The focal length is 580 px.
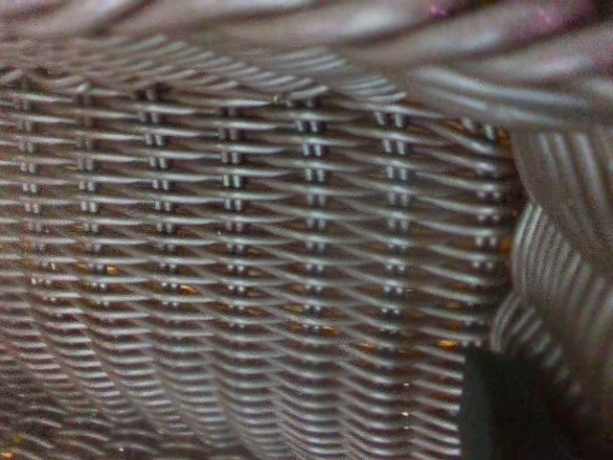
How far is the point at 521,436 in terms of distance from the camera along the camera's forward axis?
0.09 metres

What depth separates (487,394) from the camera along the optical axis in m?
0.11

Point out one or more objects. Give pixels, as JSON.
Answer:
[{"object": "dark weave", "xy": [239, 240]}]

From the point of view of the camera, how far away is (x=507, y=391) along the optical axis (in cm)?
10.4

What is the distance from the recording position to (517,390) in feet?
0.34
